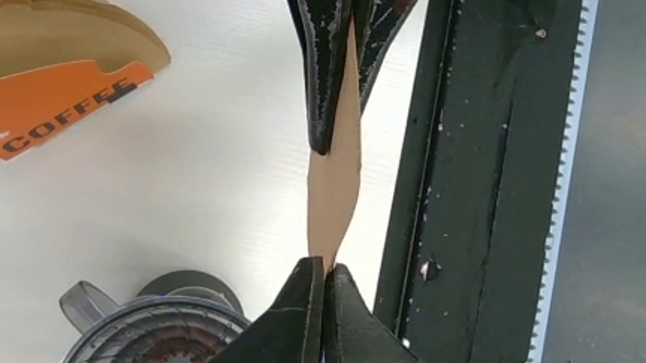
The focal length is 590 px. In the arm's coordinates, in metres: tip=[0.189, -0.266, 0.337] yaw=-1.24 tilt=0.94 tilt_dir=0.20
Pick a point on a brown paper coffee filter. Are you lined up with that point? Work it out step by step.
Brown paper coffee filter: pixel (9, 32)
Spot straight below the gripper: (258, 250)
Error right in the image ≈ -0.158 m
Error up in the image ≈ 0.136 m
Image right, in the arm's axes = (cos(yaw), sin(yaw)) = (cos(-1.24), sin(-1.24)) = (0.325, -0.946)
Image up, in the arm's axes = (-sin(yaw), cos(yaw)) = (0.946, 0.325)
Move = error right * image right + error up * image up = -0.158 * (0.325, -0.946) + 0.136 * (0.946, 0.325) = (0.077, 0.194) m
Target = tip + move = (0.189, -0.266) + (0.077, 0.194) = (0.266, -0.072) m
Length of the move = sqrt(0.077^2 + 0.194^2) = 0.209 m
Lined up (within 0.02 m)? 0.209 >= 0.02, so no
